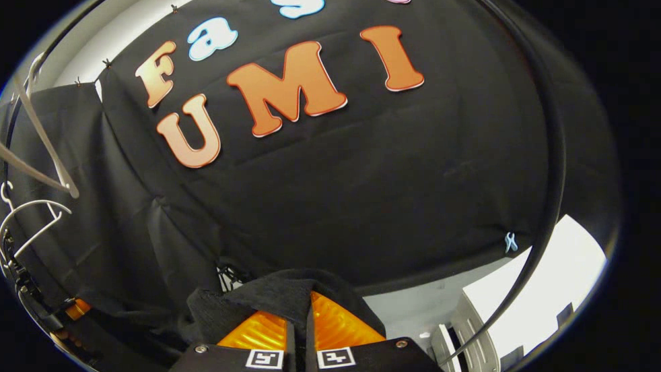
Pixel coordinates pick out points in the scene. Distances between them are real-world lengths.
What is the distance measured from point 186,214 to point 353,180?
34.05 inches

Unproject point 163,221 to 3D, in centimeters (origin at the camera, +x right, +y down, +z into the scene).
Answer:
(-86.9, 21.0, 86.8)

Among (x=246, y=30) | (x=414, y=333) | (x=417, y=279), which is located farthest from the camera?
(x=417, y=279)

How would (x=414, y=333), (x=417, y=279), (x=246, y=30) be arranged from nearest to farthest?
(x=246, y=30) → (x=414, y=333) → (x=417, y=279)

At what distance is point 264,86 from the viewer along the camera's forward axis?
693 millimetres

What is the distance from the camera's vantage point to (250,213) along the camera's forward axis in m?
0.909

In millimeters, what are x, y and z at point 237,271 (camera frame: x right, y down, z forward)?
(-532, 572, 1089)

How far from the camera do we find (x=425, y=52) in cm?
65.4

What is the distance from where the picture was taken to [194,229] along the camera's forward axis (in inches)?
38.01

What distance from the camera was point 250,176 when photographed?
834mm

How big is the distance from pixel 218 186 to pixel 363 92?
74.8cm

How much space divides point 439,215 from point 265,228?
814 millimetres

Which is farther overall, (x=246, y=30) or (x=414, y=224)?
(x=414, y=224)

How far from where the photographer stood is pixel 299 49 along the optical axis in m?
0.647

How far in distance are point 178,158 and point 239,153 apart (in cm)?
33.9

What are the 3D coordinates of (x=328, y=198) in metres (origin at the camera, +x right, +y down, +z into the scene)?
(-0.009, 0.057, 0.868)

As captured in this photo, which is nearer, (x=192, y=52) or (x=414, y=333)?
(x=192, y=52)

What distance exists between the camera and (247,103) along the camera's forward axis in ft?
2.356

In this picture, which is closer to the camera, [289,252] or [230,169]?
[230,169]

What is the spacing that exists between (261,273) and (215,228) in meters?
0.394

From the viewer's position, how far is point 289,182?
2.757ft

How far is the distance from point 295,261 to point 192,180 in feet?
2.255

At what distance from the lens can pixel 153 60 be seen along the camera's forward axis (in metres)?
0.606
